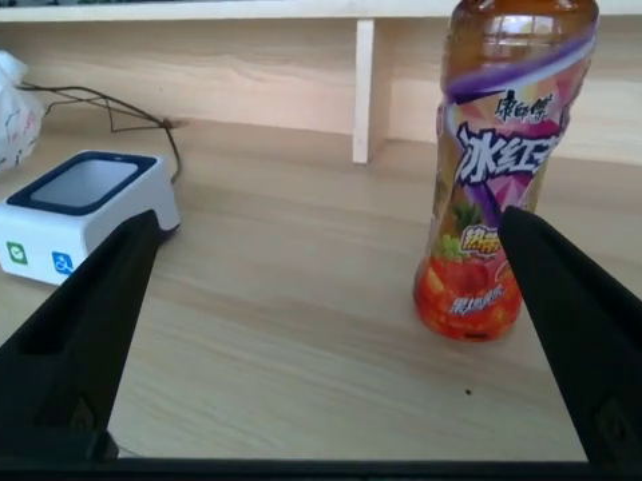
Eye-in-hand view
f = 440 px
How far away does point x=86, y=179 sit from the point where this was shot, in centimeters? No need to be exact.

34

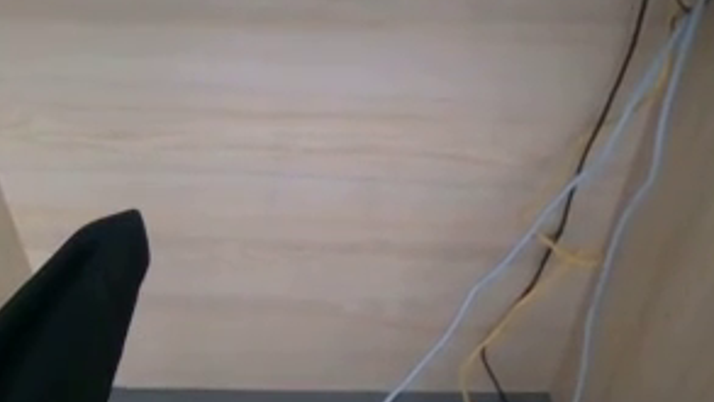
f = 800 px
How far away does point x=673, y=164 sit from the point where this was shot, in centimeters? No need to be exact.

81

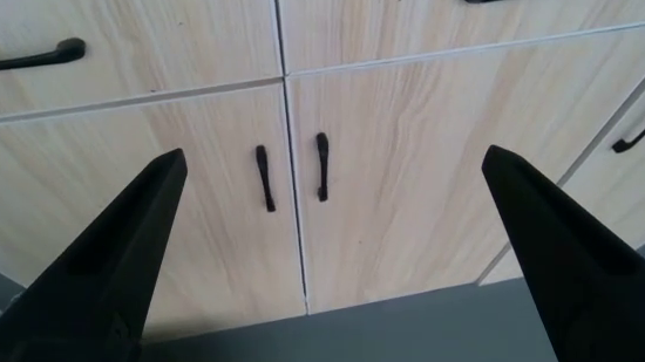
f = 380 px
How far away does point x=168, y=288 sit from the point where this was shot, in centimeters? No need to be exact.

75

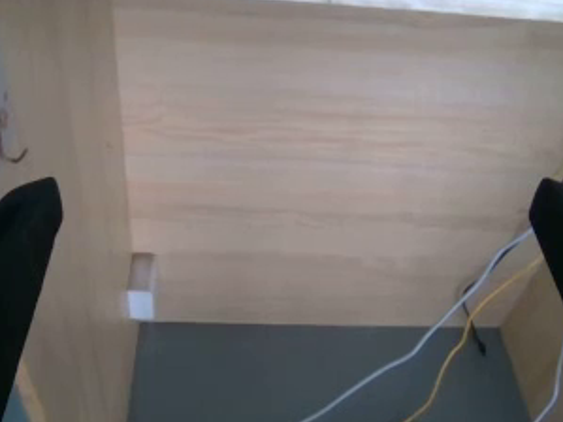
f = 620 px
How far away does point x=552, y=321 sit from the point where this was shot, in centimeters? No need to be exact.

110

